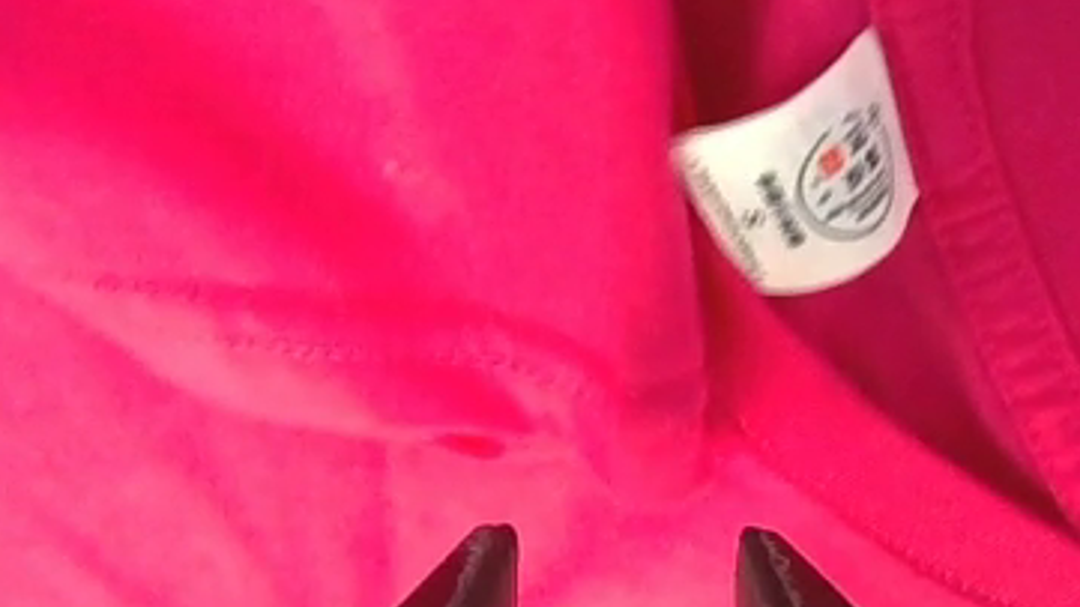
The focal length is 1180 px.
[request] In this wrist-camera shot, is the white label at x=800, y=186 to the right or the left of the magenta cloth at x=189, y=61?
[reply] Right.
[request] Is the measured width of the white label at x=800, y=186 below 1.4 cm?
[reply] No.
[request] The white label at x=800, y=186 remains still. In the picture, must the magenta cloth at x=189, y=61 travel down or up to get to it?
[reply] Down.
